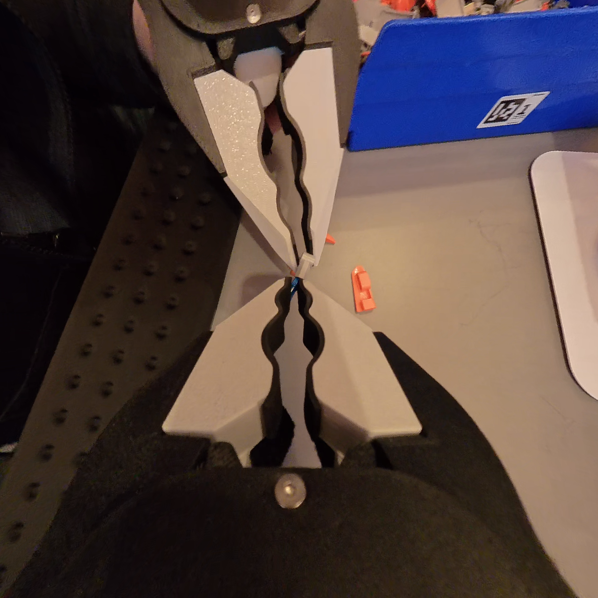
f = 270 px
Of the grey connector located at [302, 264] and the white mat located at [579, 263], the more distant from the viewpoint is the white mat.
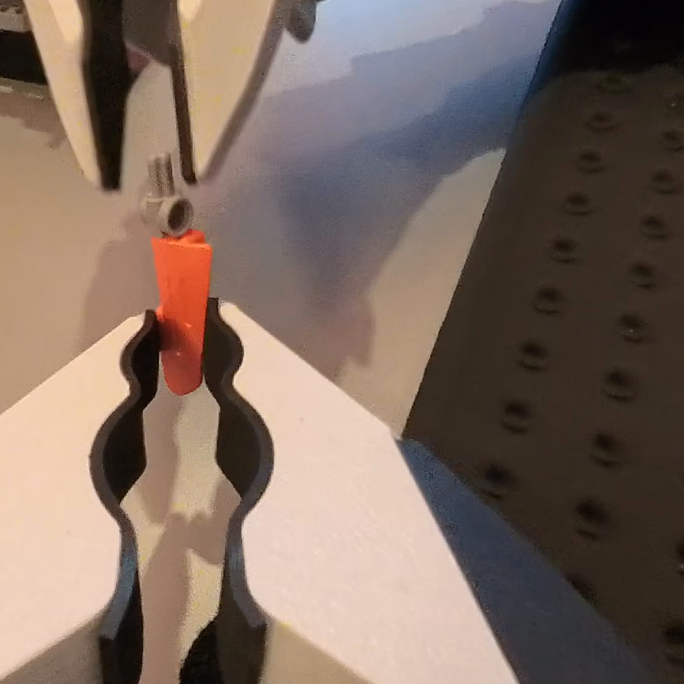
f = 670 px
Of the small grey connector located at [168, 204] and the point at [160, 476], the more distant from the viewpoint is the point at [160, 476].
